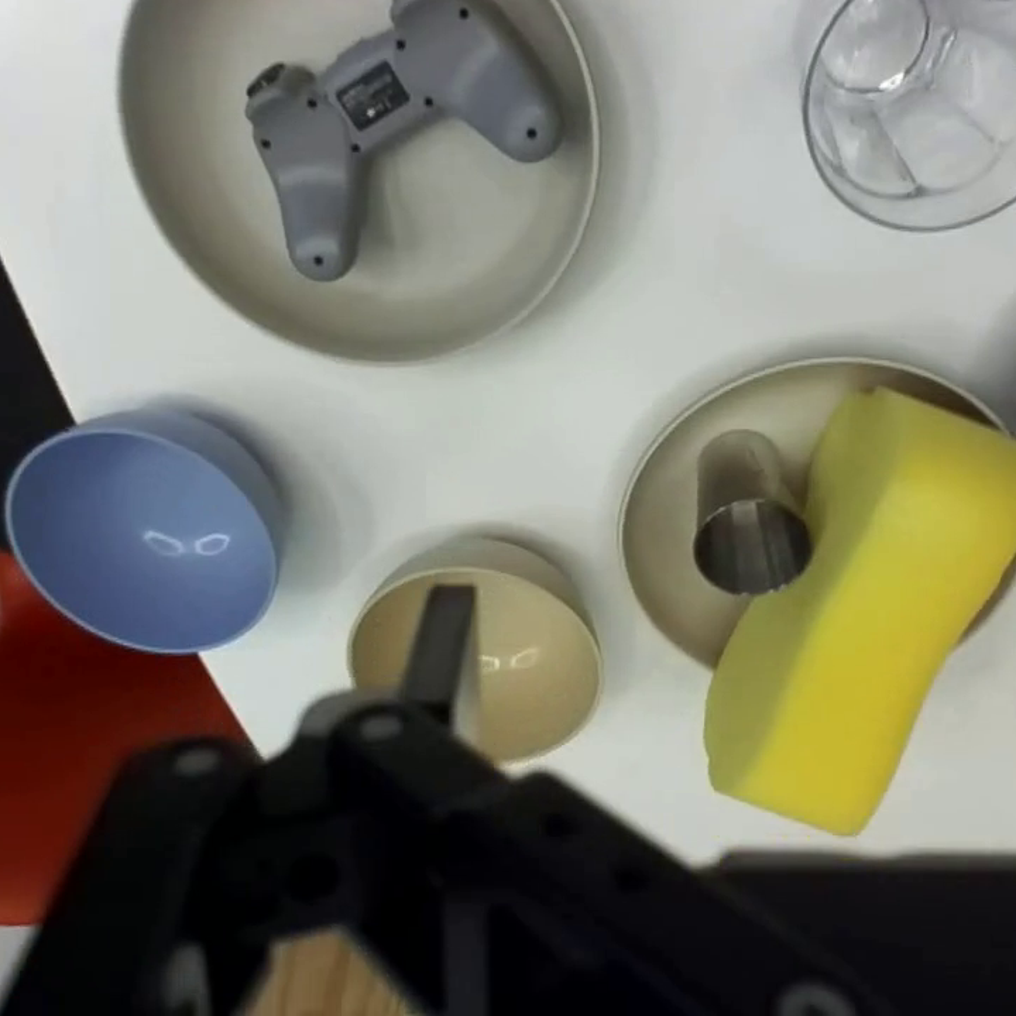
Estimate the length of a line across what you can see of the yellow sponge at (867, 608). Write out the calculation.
Real size ≈ 21.0 cm
Edge pixels: (775, 811), (957, 415)
Size in the image = sqrt((957 - 775)^2 + (811 - 415)^2) = 436 px
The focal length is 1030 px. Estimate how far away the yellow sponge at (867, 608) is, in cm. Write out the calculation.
Distance = focal length * real size / size in the image = 1030 * 21.0 / 436 = 49.6 cm
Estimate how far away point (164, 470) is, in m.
0.624
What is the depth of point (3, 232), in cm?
56.2
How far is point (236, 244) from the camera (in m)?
0.523
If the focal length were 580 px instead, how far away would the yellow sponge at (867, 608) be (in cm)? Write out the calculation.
Distance = focal length * real size / size in the image = 580 * 21.0 / 436 = 27.9 cm
